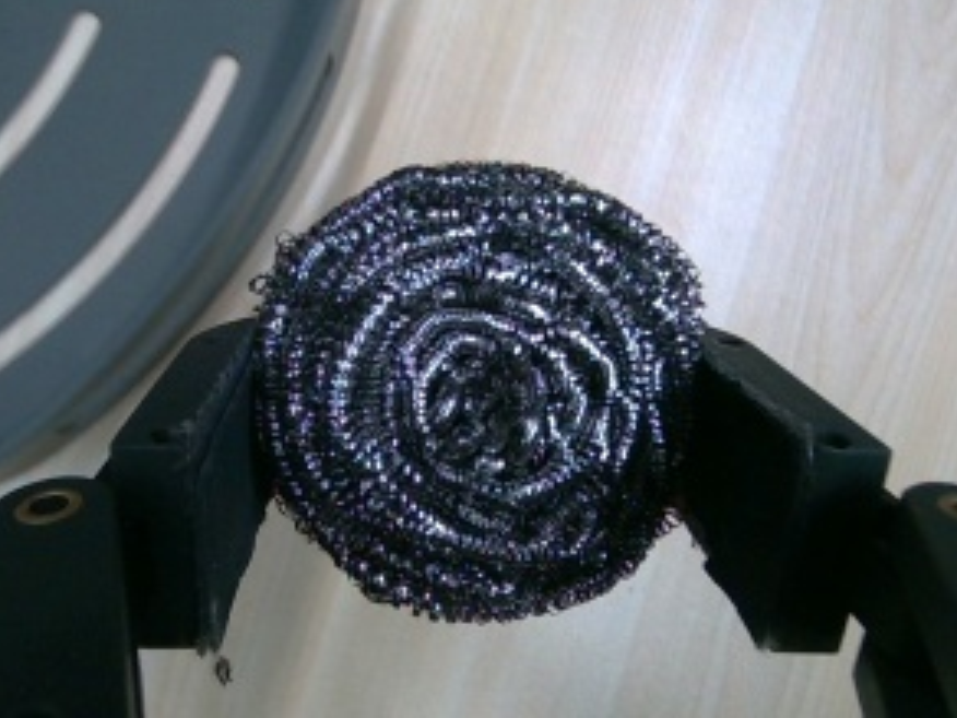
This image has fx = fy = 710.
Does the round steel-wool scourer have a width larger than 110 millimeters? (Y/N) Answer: N
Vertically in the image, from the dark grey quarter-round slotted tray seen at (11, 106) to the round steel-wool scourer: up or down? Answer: down
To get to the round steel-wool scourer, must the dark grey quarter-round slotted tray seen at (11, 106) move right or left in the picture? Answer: right
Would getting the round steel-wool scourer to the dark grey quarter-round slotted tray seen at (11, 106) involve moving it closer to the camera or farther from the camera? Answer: farther
